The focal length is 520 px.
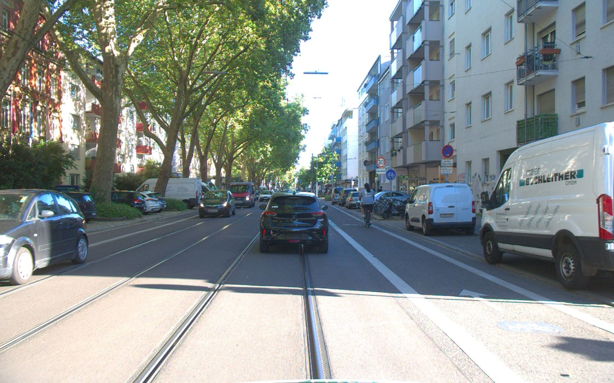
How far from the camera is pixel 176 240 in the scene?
611 inches

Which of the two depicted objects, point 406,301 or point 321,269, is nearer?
point 406,301

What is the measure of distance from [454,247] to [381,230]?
6117mm

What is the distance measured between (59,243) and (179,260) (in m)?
2.47

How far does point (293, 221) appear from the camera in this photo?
11681mm

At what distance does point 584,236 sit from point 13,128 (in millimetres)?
35510

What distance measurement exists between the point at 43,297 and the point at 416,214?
14.9 meters

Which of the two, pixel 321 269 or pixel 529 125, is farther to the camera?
pixel 529 125

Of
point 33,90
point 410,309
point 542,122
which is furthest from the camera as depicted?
point 33,90

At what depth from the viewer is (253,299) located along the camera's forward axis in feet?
23.9

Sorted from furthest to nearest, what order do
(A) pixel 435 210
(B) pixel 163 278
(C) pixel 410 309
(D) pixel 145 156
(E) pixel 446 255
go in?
(D) pixel 145 156 → (A) pixel 435 210 → (E) pixel 446 255 → (B) pixel 163 278 → (C) pixel 410 309

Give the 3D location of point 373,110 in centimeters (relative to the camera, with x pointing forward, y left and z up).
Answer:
(7342, -880, 1058)

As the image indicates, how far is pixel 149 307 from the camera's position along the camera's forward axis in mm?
6798

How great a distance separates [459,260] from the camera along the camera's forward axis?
38.5 feet

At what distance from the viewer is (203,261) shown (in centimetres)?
1085

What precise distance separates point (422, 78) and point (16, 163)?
28.2 meters

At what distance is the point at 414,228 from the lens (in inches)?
837

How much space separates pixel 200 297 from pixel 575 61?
18421 mm

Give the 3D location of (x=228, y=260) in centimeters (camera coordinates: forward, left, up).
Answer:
(1133, 183, -150)

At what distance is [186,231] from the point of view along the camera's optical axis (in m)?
18.8

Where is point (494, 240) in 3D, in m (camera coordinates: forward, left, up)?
(11.47, -4.06, -1.10)

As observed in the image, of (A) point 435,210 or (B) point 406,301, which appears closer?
(B) point 406,301

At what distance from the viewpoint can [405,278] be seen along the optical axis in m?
9.07
